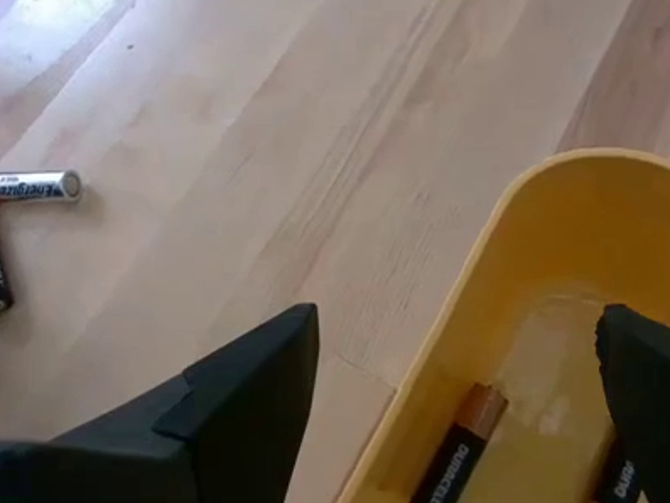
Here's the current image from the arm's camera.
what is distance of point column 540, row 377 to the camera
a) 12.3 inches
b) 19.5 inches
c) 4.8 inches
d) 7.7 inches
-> d
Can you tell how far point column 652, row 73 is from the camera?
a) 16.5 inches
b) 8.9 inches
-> b
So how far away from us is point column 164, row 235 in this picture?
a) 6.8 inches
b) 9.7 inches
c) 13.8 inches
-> b
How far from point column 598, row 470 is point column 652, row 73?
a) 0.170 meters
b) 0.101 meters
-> a
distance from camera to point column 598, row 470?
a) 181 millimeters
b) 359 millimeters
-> a
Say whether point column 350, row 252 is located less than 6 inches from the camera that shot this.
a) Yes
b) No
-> b
